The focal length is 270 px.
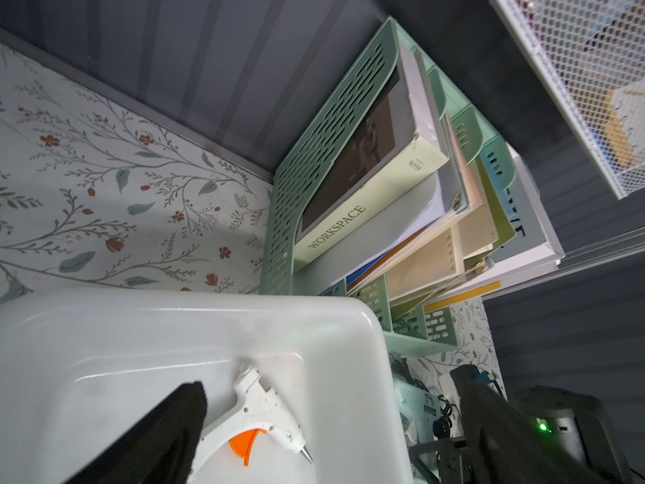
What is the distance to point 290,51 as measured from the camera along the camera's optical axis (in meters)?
0.343

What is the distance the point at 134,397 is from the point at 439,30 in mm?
484

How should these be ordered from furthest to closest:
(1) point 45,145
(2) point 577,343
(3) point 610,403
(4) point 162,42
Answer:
1. (2) point 577,343
2. (3) point 610,403
3. (4) point 162,42
4. (1) point 45,145

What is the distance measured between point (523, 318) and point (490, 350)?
0.542ft

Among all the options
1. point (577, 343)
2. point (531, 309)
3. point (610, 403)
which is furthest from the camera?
point (531, 309)

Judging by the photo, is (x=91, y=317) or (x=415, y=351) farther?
(x=415, y=351)

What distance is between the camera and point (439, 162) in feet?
0.718

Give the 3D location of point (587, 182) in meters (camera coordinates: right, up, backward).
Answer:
(0.479, 0.101, -0.477)

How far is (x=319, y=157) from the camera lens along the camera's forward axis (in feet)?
1.114

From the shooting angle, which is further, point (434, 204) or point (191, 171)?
point (191, 171)

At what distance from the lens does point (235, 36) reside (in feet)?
1.090

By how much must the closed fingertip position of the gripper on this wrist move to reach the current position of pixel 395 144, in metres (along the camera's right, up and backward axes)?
(0.057, 0.125, -0.123)

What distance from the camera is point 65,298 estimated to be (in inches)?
6.56

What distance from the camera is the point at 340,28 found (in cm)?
31.9

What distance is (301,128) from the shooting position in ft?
1.405

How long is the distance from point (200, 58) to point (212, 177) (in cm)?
14.2

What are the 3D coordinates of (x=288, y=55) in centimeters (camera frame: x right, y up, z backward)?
(-4.3, 22.2, -34.6)

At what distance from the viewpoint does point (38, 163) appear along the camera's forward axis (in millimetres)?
288

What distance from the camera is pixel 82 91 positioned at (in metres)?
0.342

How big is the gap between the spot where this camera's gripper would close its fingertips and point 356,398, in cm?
21.6

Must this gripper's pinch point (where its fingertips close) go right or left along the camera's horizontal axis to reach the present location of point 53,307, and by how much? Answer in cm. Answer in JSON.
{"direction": "left", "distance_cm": 15.9}

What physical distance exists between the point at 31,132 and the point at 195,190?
16.4 cm

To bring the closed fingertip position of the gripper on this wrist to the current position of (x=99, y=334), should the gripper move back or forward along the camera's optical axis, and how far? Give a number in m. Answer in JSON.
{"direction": "forward", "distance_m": 0.101}

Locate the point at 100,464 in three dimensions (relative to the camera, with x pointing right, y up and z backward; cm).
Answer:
(-5.0, -4.7, -6.3)

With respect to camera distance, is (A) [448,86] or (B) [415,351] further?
(B) [415,351]

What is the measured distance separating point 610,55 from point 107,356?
0.481 m

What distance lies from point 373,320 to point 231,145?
356mm
